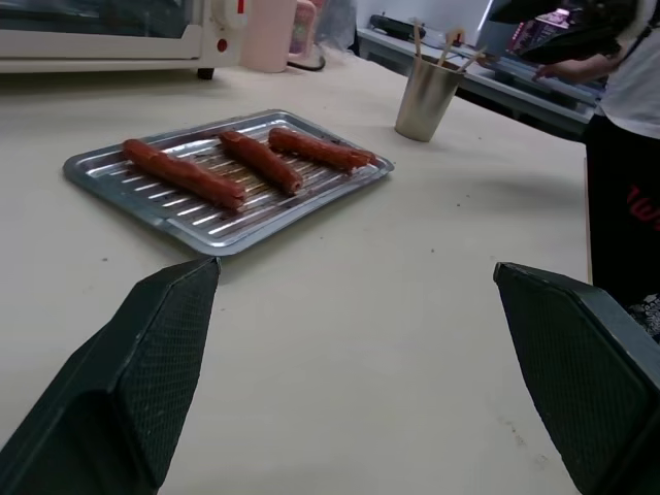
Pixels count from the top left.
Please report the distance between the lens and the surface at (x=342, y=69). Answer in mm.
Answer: 721
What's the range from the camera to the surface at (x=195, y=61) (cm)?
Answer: 43.2
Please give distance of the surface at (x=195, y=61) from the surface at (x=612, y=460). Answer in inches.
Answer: 18.7
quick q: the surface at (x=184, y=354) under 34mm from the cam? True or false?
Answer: false
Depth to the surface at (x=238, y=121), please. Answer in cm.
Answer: 37.6
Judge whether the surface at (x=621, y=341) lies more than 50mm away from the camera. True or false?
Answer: true
